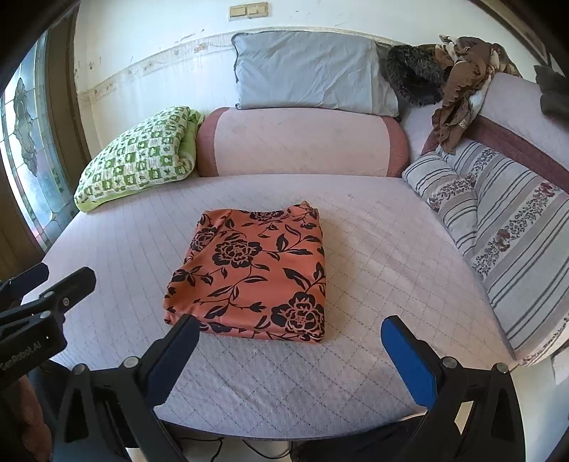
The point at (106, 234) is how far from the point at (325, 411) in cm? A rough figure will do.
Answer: 74
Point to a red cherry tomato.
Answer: Not in this picture.
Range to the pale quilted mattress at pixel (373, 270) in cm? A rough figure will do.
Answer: 42
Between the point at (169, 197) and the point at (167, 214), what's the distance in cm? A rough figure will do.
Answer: 11
